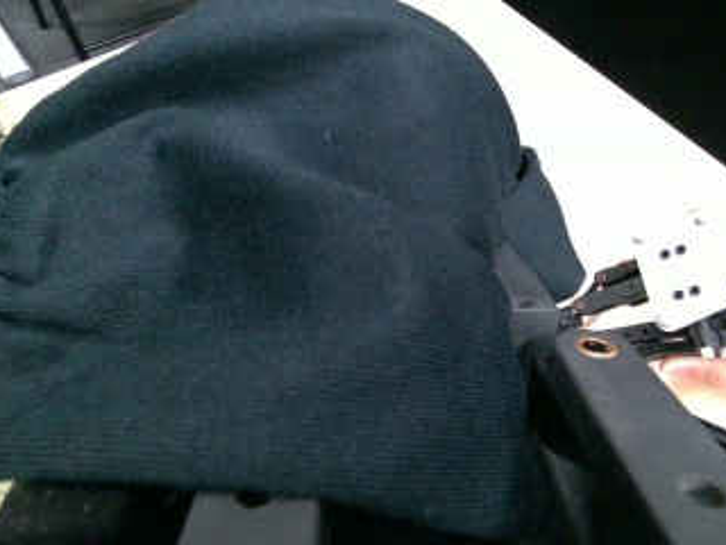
camera range gap pixel 497,32 over pixel 659,271 (millimeters): 303
camera range gap pixel 588,107 over pixel 715,223 (millimeters): 272
pixel 7,69 z distance from camera (millimeters): 1422
range pixel 686,350 to pixel 715,223 (millimeters): 77
viewer distance to pixel 681,303 (millimeters): 231
pixel 686,350 camera distance (millimeters): 264
measured distance pixel 659,271 to pixel 497,32 (millimeters): 404
Euclidean pixel 681,303–pixel 588,107 (millimeters): 334
